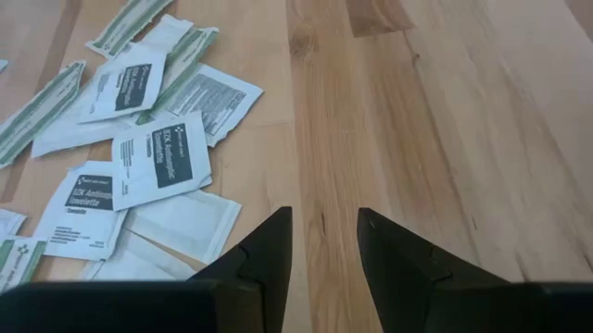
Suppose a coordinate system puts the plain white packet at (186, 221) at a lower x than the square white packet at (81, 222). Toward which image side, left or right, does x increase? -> left
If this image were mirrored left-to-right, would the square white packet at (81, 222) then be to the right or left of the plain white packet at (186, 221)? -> right
